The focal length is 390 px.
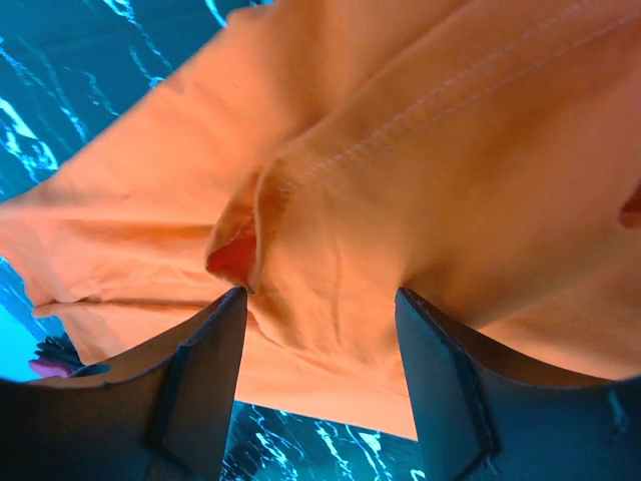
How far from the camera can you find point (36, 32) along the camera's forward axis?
18.1 centimetres

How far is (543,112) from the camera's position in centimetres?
9.4

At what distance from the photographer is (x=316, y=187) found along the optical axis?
140mm

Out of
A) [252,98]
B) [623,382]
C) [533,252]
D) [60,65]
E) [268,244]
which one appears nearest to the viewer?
[623,382]

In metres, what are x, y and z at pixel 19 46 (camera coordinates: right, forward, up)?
(-0.152, 0.194, 0.099)

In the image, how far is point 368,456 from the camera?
28.2cm

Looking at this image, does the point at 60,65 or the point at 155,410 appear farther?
the point at 60,65

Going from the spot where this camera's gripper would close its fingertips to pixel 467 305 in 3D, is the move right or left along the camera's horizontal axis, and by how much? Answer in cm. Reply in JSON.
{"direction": "right", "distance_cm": 5.1}

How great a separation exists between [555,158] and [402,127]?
4.0cm

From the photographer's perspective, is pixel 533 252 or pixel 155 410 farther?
pixel 533 252

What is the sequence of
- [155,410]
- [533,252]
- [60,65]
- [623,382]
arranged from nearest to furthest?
[623,382], [155,410], [533,252], [60,65]

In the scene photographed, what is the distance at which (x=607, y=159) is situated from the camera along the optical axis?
91 mm

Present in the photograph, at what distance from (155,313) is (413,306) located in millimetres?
227

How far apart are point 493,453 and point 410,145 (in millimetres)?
80

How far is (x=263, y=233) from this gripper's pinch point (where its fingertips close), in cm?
3.5

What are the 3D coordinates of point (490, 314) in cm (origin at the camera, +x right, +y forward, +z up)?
(5.6, 13.1, -2.3)

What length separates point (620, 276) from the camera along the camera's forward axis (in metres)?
0.105

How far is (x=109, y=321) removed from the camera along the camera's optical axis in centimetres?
35.9

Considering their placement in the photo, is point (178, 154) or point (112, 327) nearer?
point (178, 154)

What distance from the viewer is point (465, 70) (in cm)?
9.6

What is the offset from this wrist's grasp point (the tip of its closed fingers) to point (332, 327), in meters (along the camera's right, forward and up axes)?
(0.005, 0.031, -0.018)

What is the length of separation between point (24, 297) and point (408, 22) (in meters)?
0.626

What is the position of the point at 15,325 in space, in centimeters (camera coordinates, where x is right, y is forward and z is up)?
(-53.6, 67.3, -13.9)

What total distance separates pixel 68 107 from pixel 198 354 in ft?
0.602

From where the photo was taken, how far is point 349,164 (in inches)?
5.01

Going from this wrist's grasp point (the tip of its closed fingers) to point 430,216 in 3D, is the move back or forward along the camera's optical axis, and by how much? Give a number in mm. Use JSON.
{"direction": "back", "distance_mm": 24}

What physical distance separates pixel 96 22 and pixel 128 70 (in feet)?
0.067
